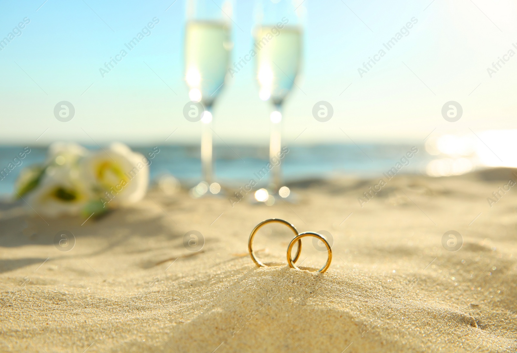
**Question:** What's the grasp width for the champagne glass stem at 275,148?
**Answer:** The champagne glass stem at 275,148: about 11 mm.

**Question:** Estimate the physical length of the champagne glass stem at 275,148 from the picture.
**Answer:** 92 mm, roughly.

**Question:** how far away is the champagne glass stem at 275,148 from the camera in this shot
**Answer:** That's 501 mm.

